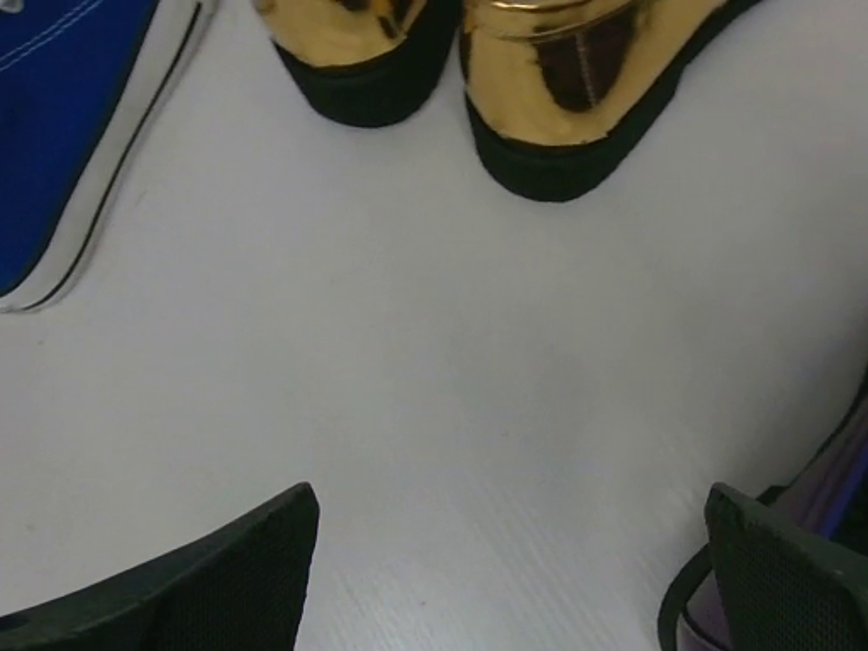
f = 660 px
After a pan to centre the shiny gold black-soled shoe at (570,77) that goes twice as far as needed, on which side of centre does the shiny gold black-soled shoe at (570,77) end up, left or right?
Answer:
left
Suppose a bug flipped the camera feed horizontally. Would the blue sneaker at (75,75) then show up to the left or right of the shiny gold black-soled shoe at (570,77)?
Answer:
right
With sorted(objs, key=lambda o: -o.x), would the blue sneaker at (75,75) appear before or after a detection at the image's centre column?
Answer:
after
